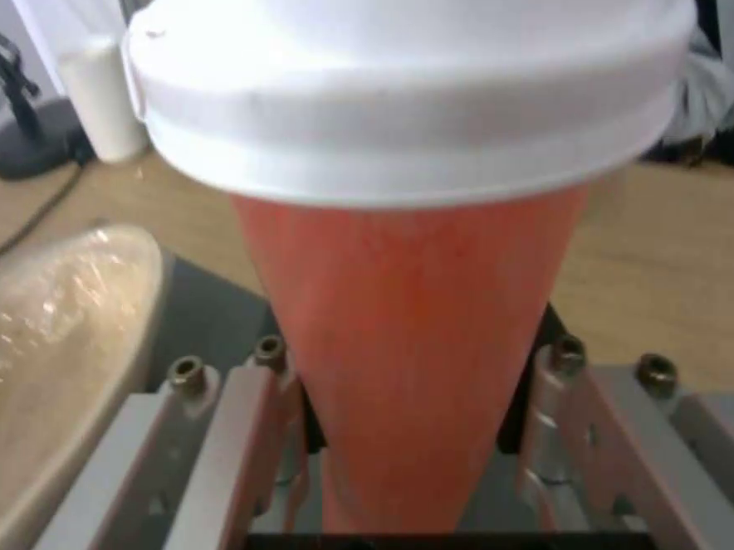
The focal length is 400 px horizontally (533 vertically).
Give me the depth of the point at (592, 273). 10.2 inches
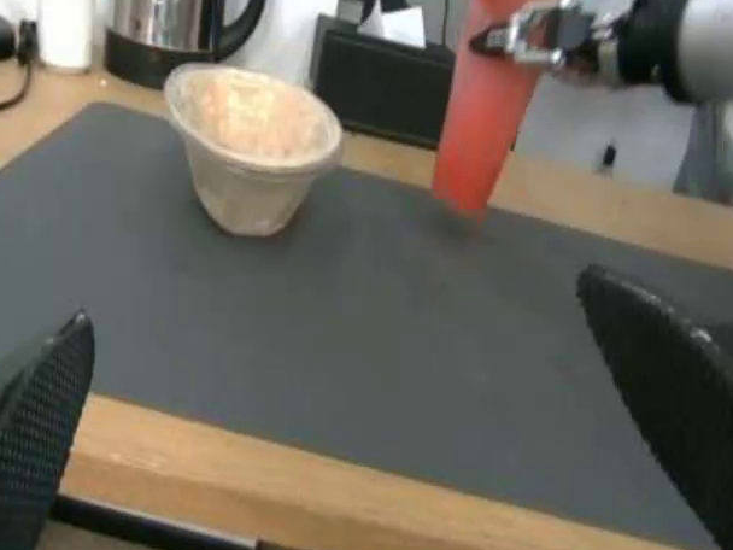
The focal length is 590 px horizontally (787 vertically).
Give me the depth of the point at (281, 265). 17.2 inches
